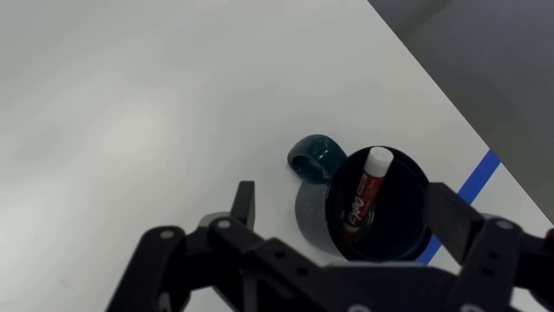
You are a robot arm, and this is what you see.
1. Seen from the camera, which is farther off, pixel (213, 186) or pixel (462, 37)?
It would be pixel (462, 37).
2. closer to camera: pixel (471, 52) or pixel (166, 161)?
pixel (166, 161)
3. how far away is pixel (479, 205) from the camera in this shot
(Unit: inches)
Estimated at 15.8 inches.
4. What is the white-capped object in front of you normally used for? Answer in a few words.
Writing on whiteboards
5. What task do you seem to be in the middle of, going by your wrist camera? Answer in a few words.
Gripping or moving a mug
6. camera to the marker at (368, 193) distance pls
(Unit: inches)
Looks like 10.5 inches.
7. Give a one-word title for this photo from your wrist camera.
Mug
